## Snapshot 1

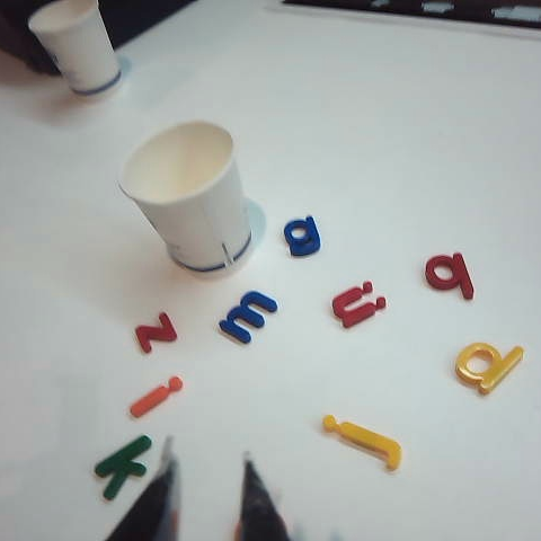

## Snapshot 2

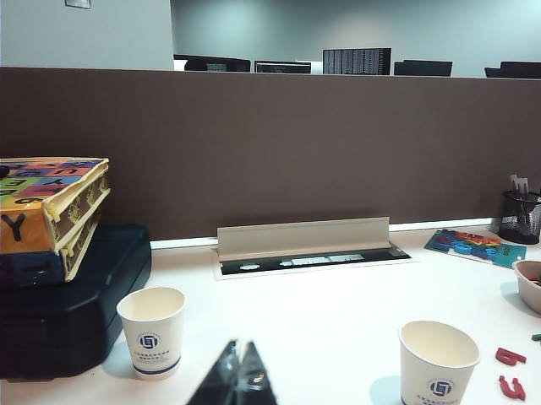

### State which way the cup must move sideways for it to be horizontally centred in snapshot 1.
right

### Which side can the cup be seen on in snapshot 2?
left

